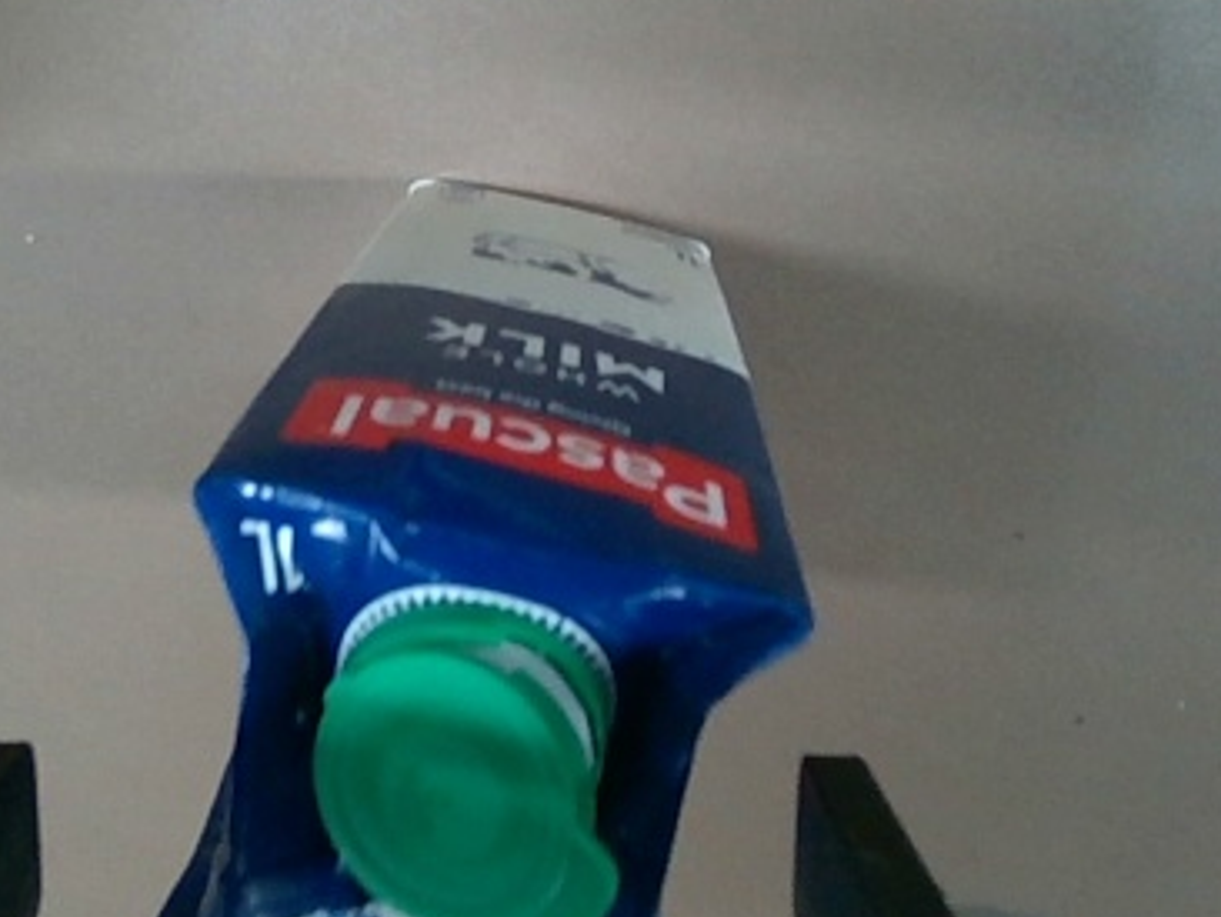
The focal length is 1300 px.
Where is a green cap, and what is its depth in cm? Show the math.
Pixel: (472, 698)
Opposite edges: (315, 781), (595, 781)
Size in the image = 595 - 315 = 280 px
Real size ≈ 2.9 cm
Depth = focal length · real size / size in the image = 1300 · 2.9 / 280 = 13.5 cm
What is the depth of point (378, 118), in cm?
31.6
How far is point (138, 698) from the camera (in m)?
0.369
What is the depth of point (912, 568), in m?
0.339
